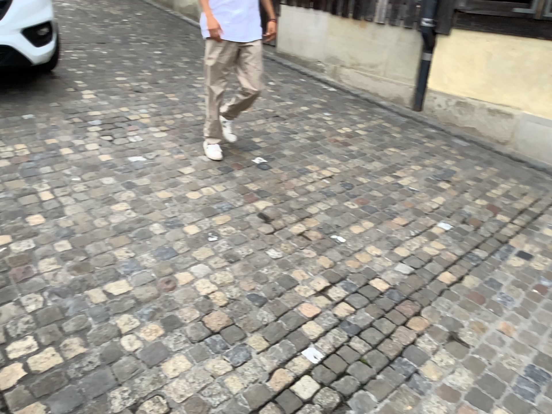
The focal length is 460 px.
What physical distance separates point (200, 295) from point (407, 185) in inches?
74.0

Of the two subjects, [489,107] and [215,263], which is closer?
[215,263]

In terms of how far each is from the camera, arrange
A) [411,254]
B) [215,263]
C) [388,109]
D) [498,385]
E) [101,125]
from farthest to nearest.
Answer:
[388,109] > [101,125] > [411,254] > [215,263] > [498,385]

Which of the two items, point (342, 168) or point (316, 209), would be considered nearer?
point (316, 209)

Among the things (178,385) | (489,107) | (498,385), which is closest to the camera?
(178,385)

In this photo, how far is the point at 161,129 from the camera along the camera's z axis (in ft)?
11.9

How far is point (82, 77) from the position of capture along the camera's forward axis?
4.53m

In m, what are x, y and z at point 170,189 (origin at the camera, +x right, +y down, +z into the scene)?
(-0.62, -0.11, 2.80)

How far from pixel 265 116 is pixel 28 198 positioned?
229 cm

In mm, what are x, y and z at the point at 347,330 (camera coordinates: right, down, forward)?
(322, 522, 1945)

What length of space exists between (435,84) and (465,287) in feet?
9.17

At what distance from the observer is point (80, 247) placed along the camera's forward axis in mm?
2189

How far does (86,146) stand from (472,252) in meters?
2.57

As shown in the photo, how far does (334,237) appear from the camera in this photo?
256cm

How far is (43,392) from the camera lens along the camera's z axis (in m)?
1.50

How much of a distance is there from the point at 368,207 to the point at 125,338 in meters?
1.73

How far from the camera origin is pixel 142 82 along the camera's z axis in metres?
4.63

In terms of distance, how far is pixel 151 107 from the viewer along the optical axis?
13.2 feet

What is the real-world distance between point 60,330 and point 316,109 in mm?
3443

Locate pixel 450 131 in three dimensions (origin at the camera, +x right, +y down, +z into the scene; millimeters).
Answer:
(1753, -741, 4473)

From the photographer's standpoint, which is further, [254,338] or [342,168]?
[342,168]

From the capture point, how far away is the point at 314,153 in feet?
11.8

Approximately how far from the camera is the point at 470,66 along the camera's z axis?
13.7 feet
